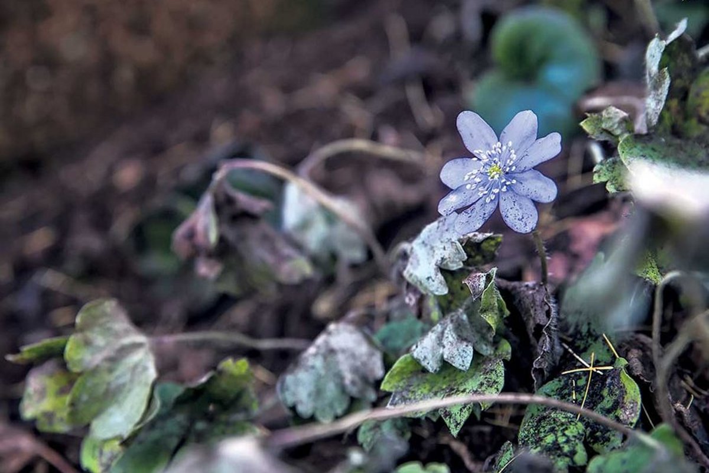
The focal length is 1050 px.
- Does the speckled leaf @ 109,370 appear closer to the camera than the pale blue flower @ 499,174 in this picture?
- no
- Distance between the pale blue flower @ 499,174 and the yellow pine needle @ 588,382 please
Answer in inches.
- 1.9 in
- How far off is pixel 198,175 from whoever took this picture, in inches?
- 13.2 in
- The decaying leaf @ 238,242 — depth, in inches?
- 11.5 in
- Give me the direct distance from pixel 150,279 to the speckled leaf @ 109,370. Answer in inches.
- 3.8 in
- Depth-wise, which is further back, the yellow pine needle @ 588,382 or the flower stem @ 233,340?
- the flower stem
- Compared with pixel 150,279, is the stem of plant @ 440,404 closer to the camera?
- yes
